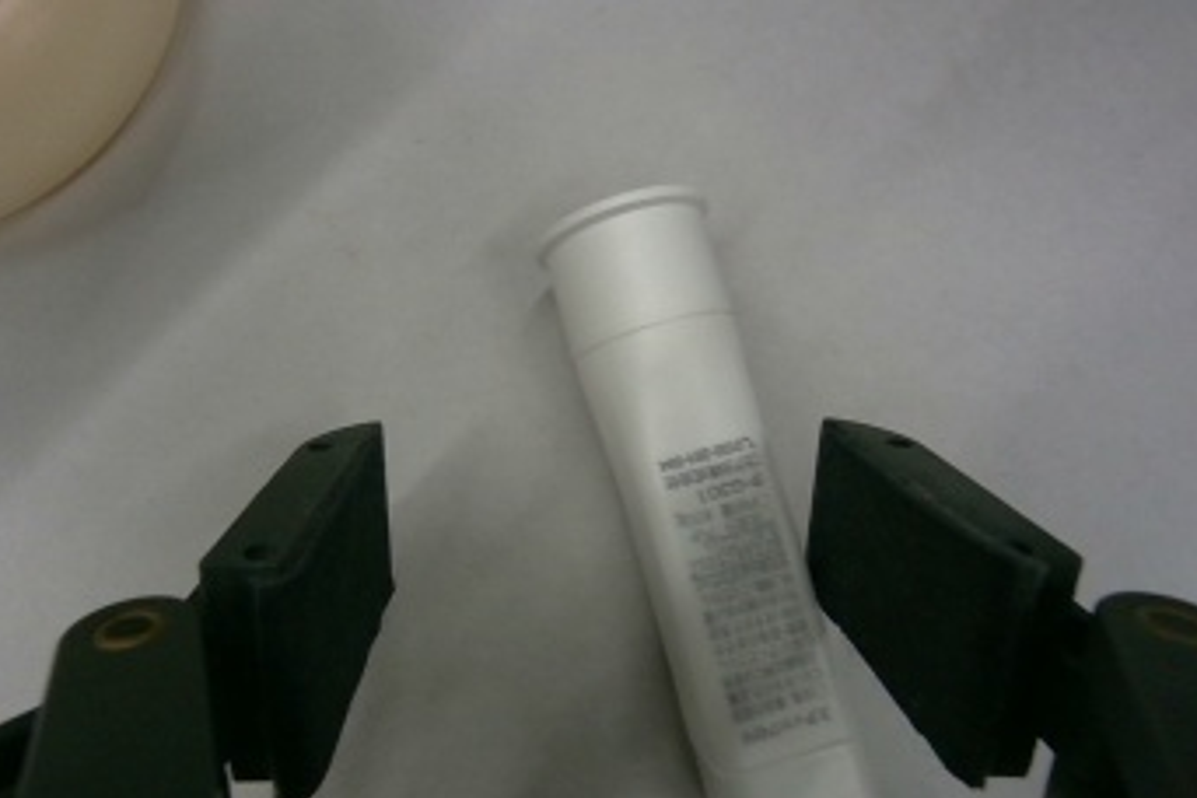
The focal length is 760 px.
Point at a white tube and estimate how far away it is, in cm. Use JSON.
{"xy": [628, 253], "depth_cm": 10.7}
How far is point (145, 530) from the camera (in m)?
0.12
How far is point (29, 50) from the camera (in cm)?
10.3
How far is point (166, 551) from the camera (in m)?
0.12
